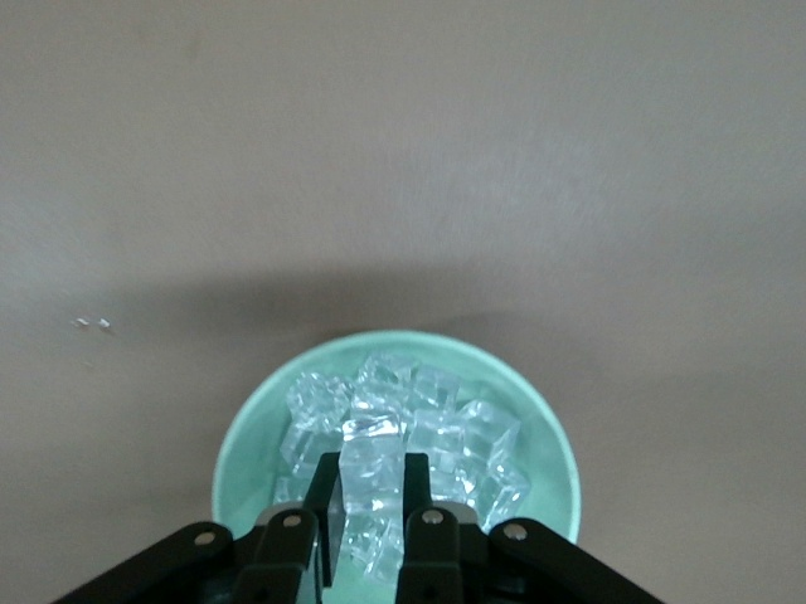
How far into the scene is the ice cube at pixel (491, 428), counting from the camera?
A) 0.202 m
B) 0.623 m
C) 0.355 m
A
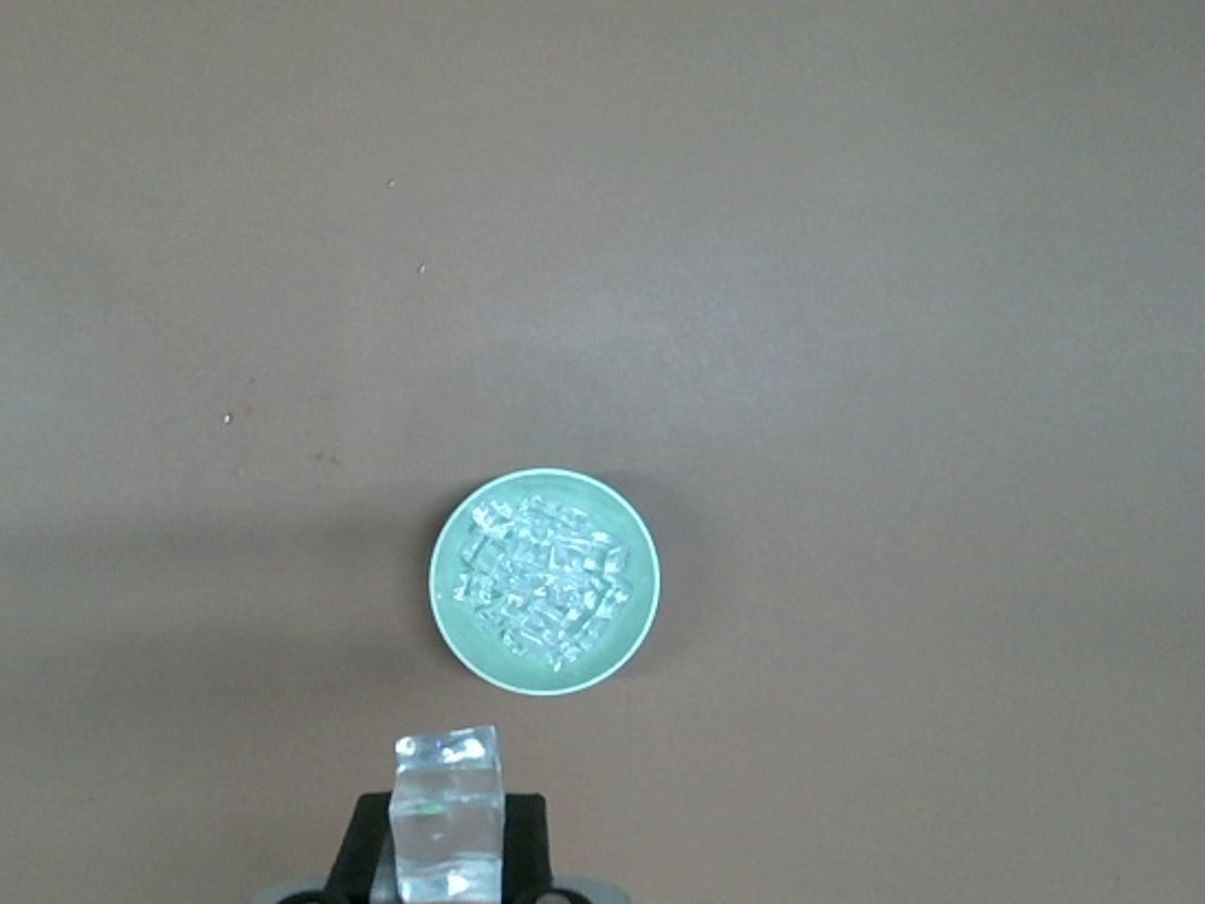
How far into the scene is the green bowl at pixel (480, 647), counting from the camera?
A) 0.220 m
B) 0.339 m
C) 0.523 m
C
